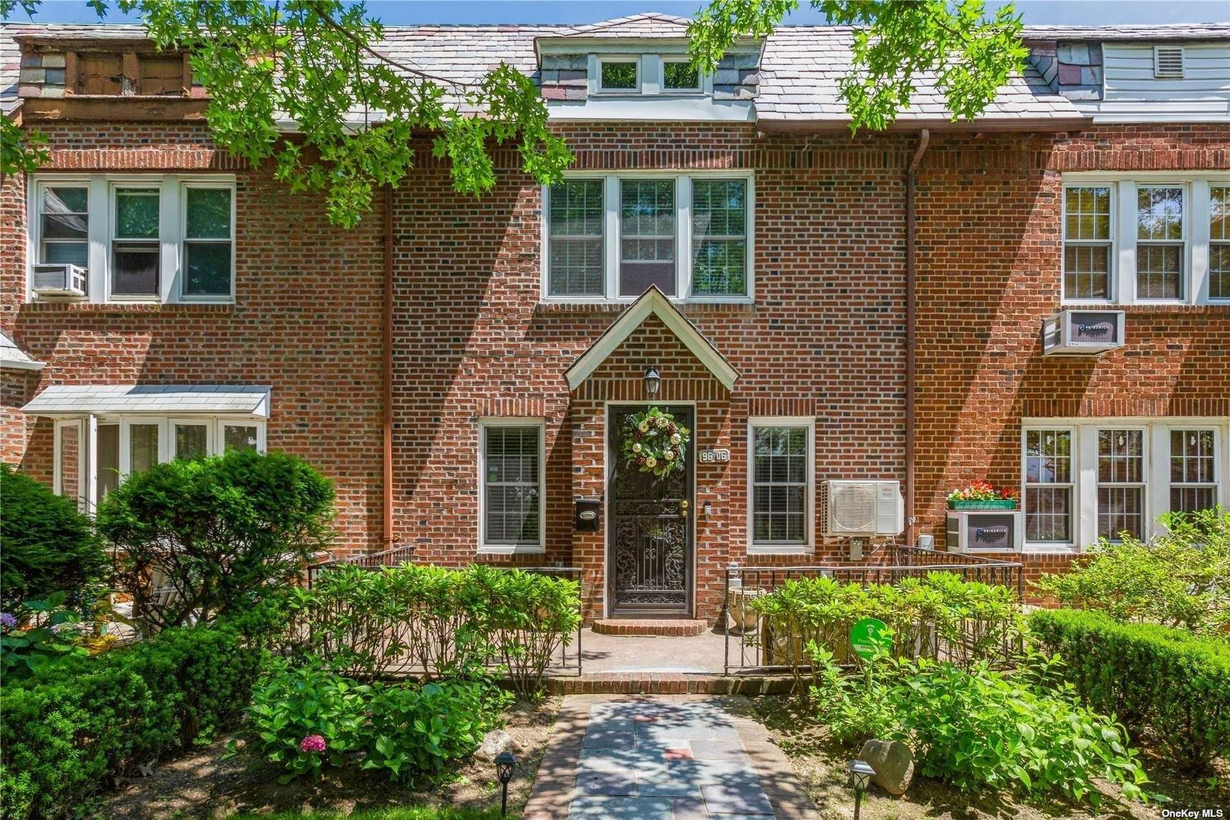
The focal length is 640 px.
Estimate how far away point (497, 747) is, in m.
5.08
